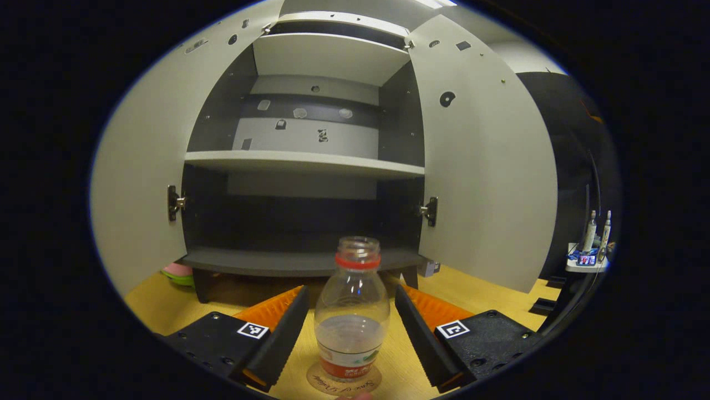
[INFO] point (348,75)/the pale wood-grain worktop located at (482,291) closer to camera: the pale wood-grain worktop located at (482,291)
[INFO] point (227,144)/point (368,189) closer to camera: point (227,144)
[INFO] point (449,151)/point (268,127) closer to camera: point (449,151)
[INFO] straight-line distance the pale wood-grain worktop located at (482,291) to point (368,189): 56.0 cm
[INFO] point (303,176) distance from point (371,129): 30.8 cm
